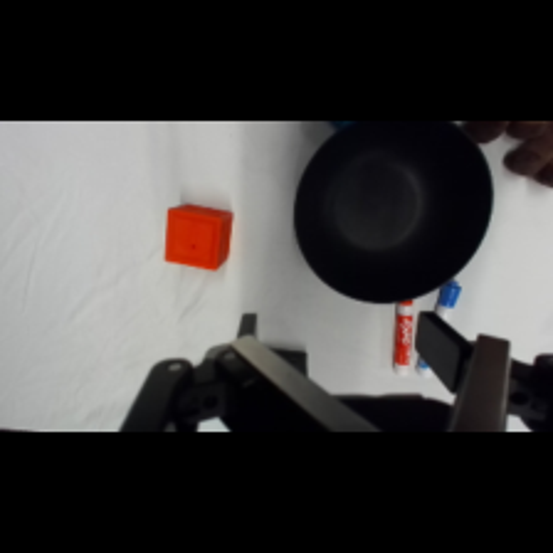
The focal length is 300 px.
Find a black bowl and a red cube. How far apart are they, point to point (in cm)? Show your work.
Black bowl: pixel (388, 211), depth ≈ 32.6 cm
Red cube: pixel (196, 238), depth ≈ 30.3 cm
Gap across the image ≈ 20.7 cm
Depth gap = 32.6 - 30.3 = 2.3 cm
Straight-line distance = √(gap across the image² + depth gap²) = √(20.7² + 2.3²) = 20.8 cm
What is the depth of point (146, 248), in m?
0.36
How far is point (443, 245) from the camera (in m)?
0.31
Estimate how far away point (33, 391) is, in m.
0.44
